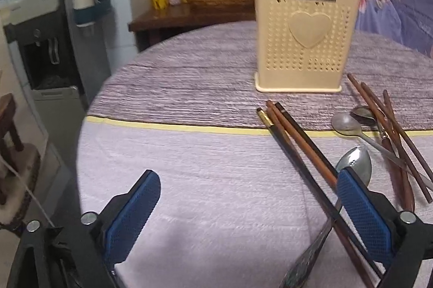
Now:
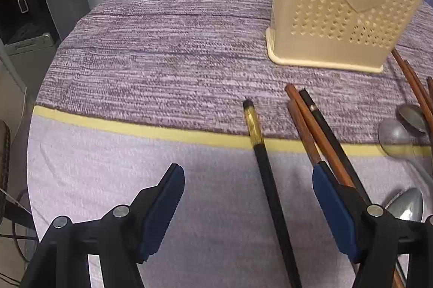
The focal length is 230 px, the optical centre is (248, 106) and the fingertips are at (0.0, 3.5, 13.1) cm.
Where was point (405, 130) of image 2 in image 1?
[355, 120]
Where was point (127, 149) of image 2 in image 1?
[161, 137]
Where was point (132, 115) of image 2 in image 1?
[165, 120]
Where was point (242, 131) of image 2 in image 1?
[237, 125]
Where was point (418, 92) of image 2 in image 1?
[367, 97]
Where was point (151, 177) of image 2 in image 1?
[176, 149]
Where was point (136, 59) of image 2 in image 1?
[166, 92]
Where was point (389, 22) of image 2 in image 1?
[333, 52]
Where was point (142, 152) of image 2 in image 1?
[171, 138]
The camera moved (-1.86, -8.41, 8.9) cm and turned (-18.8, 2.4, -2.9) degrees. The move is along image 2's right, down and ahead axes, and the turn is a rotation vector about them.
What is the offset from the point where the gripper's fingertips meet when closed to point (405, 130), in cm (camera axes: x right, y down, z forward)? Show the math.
Same point in image 1: (355, 120)
Lens distortion: large, but it has little effect on this depth
With the camera's turn undone = (355, 120) rotated by (18.8, -2.4, 2.9) degrees = (348, 49)
Parallax in y = 49 - 130 = -81 px
Pixels from centre = 49 - 106 = -57 px
Depth = (focal length * move down - pixels from centre * move ahead) / parallax = (230 * (-8.41) - (-57) * 8.9) / (-81) = (-1934.3 - (-507.3)) / (-81) = -1427 / (-81) = 17.6 cm
Right of the camera ≈ 14.5 cm
Down from the camera ≈ 2.2 cm
Offset = (right, down, depth) - fingertips = (14.5, 2.2, 17.6) - (0.0, 3.5, 13.1) = (14.5, -1.3, 4.5) cm
Between the fingers? no
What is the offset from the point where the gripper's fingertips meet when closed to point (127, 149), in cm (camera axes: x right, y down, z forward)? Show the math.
Same point in image 1: (161, 137)
Lens distortion: large, but it has little effect on this depth
With the camera's turn undone = (161, 137) rotated by (18.8, -2.4, 2.9) degrees = (149, 56)
Parallax in y = 56 - 149 = -93 px
Pixels from centre = 56 - 106 = -50 px
Depth = (focal length * move down - pixels from centre * move ahead) / parallax = (230 * (-8.41) - (-50) * 8.9) / (-93) = (-1934.3 - (-445)) / (-93) = -1489.3 / (-93) = 16.0 cm
Right of the camera ≈ -9.5 cm
Down from the camera ≈ 3.4 cm
Offset = (right, down, depth) - fingertips = (-9.5, 3.4, 16.0) - (0.0, 3.5, 13.1) = (-9.5, -0.1, 2.9) cm
Between the fingers? no
